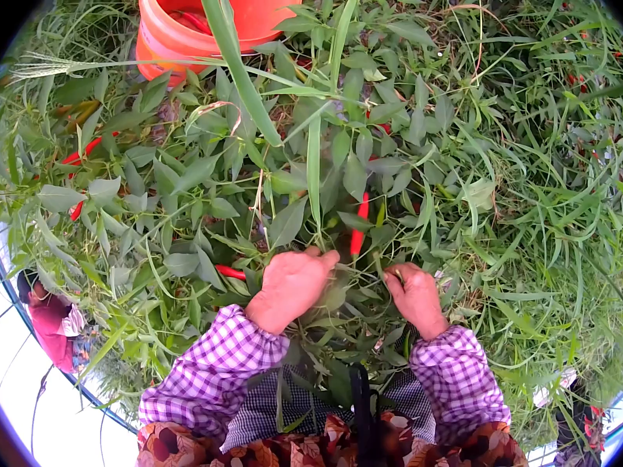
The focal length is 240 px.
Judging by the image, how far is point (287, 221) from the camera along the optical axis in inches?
11.80

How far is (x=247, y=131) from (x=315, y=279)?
19.2 centimetres

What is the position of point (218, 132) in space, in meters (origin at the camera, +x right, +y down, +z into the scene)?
(-0.107, -0.114, 0.239)

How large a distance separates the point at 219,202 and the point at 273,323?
166 millimetres

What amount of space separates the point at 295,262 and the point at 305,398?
25.0 cm

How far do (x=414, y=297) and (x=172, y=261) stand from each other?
34.9 cm

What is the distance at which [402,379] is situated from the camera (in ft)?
1.29

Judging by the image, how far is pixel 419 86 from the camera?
30.9 cm

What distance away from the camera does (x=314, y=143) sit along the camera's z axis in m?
0.16

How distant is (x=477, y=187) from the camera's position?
0.41m

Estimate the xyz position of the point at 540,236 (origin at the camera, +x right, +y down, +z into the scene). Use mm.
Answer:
(487, 7, 332)

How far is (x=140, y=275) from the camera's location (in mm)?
269

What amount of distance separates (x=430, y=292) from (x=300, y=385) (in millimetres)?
269

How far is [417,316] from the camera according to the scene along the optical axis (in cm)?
30.1

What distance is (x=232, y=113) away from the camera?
0.21 m

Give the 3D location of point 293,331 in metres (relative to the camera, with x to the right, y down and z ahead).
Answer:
(-0.028, 0.147, 0.337)

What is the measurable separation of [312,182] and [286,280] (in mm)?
158

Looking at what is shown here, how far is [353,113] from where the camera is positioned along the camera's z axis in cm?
26.4
